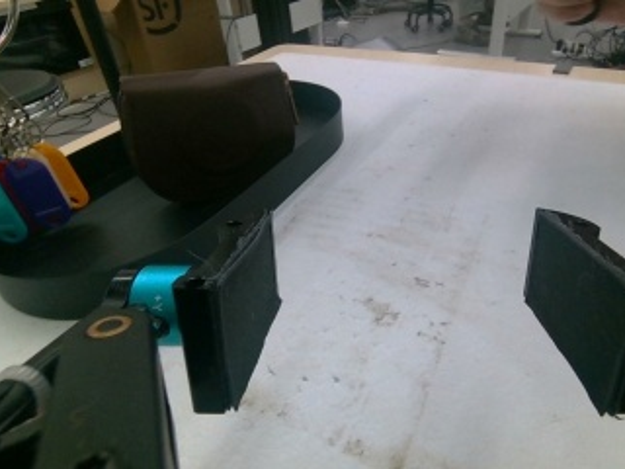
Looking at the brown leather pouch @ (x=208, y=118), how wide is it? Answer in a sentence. The estimated width of the brown leather pouch @ (x=208, y=118) is 0.107m.
